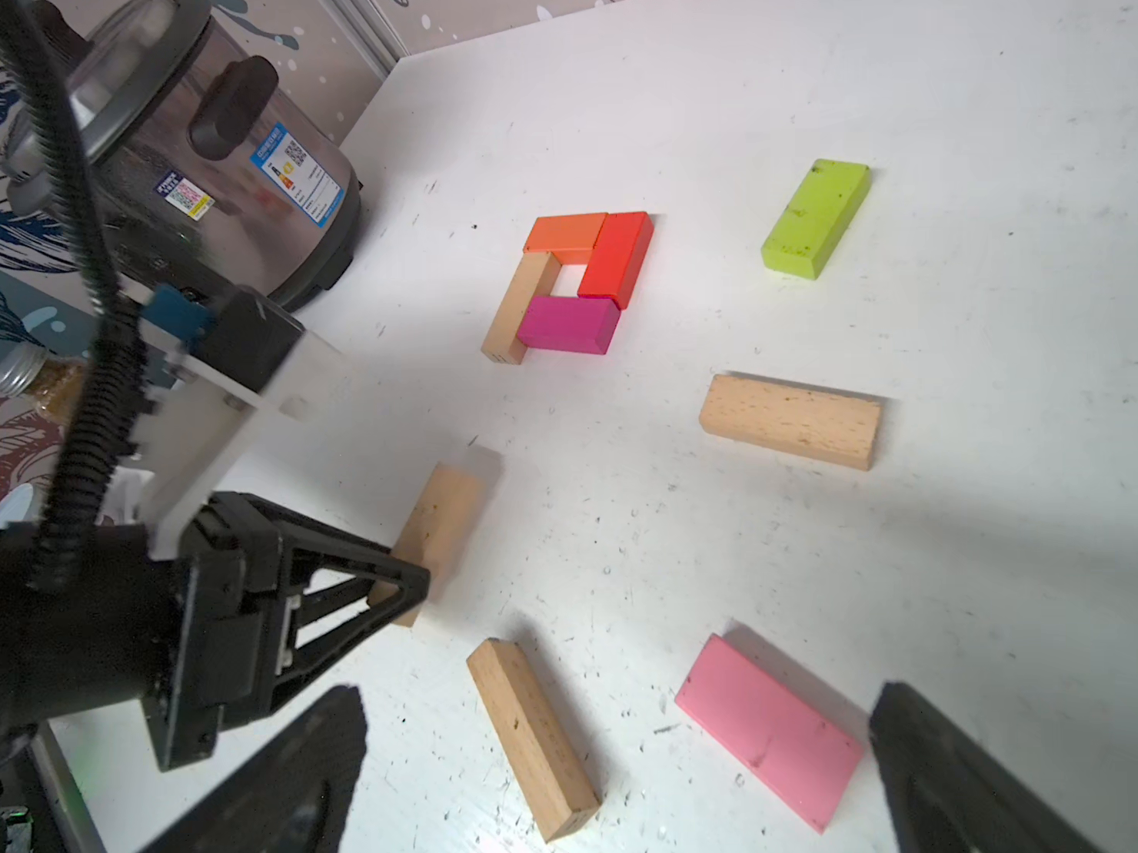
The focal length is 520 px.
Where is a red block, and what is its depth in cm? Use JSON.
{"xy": [610, 278], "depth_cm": 31.2}
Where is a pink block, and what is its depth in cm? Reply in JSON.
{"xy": [789, 745], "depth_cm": 17.7}
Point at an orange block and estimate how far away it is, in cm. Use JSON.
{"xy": [564, 237], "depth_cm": 34.8}
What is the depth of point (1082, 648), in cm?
16.9
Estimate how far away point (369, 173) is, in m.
0.561
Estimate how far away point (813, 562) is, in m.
0.213
